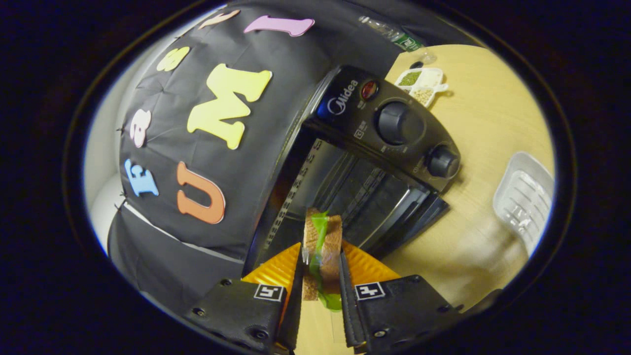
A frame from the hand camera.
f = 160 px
**Question:** Depth reading at the spot at pixel column 248, row 183?
Options: 340 millimeters | 568 millimeters
**Answer:** 568 millimeters

**Question:** need distance the spot at pixel column 330, row 286 to the spot at pixel column 194, row 204
Options: 409 millimeters | 118 millimeters | 219 millimeters | 761 millimeters
**Answer:** 761 millimeters

**Question:** How far is the spot at pixel column 226, row 146 located from the spot at pixel column 211, row 205?
Options: 495 millimeters | 202 millimeters | 129 millimeters | 316 millimeters
**Answer:** 316 millimeters

**Question:** Is the spot at pixel column 330, row 286 farther from the camera than the spot at pixel column 194, row 204?
Options: No | Yes
**Answer:** No

